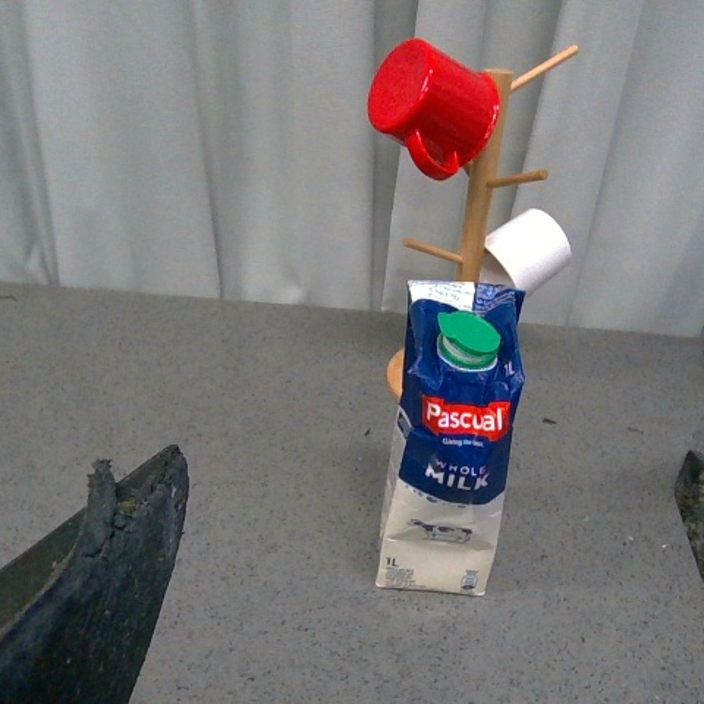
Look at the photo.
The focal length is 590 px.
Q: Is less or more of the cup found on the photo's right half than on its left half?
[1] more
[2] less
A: 1
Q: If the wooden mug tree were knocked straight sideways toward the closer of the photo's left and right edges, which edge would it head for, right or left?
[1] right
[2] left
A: 1
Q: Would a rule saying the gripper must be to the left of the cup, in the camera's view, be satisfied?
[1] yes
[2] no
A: 1
